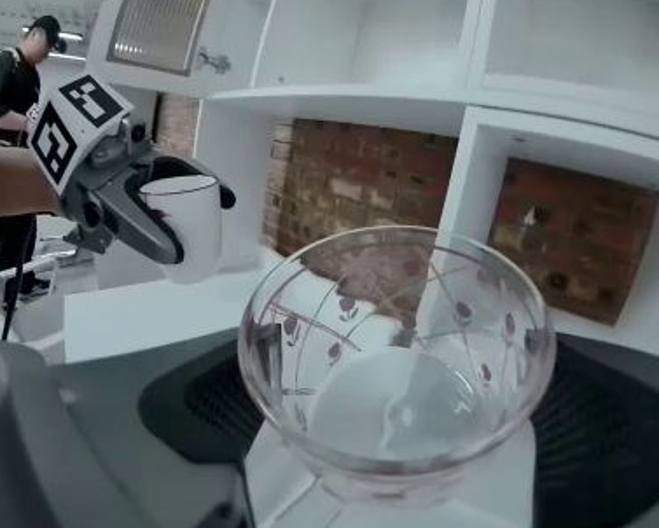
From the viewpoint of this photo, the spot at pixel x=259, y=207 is 92.8 cm away.
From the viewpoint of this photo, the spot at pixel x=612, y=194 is 29.5 cm away.
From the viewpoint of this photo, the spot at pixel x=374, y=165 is 65.9 cm away.
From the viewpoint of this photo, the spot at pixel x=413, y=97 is 23.6 cm away.
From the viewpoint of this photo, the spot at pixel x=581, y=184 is 33.4 cm away.
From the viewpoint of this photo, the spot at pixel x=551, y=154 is 23.8 cm away.
